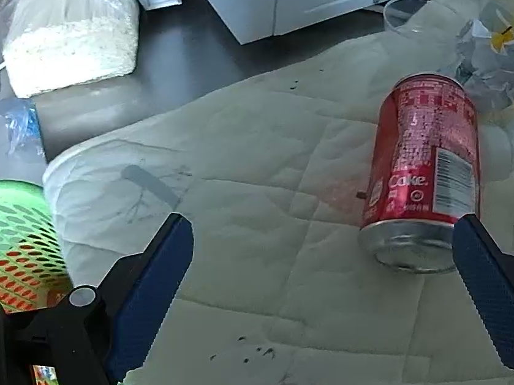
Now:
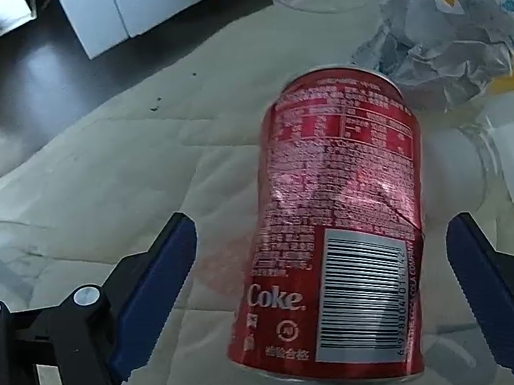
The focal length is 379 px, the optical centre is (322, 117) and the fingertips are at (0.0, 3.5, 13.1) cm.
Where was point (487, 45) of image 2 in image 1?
out of view
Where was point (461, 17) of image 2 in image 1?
[504, 57]
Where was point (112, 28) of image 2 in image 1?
[264, 27]
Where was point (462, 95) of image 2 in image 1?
[501, 104]
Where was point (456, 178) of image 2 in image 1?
[495, 153]
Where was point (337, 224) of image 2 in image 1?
[442, 146]
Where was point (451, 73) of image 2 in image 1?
[497, 88]
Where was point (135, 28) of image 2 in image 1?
[279, 30]
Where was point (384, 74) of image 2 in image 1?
[459, 83]
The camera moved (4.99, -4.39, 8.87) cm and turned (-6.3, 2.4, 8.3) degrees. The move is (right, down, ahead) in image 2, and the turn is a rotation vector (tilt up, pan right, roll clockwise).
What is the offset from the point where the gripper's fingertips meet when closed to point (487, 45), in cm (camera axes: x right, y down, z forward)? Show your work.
Match in image 1: out of view, so can't triangulate
Depth ≈ 15.1 cm
Right of the camera ≈ 7.1 cm
Down from the camera ≈ -3.1 cm
Offset = (right, down, depth) - fingertips = (7.1, -3.1, 15.1) - (0.0, 3.5, 13.1) = (7.1, -6.6, 2.0) cm
Between the fingers? no
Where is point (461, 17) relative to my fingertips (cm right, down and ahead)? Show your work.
Match in image 1: (504, 57)
Lens distortion: too large to triangulate
Depth ≈ 15.0 cm
Right of the camera ≈ 5.9 cm
Down from the camera ≈ -4.3 cm
Offset = (right, down, depth) - fingertips = (5.9, -4.3, 15.0) - (0.0, 3.5, 13.1) = (5.9, -7.8, 1.9) cm
Between the fingers? no
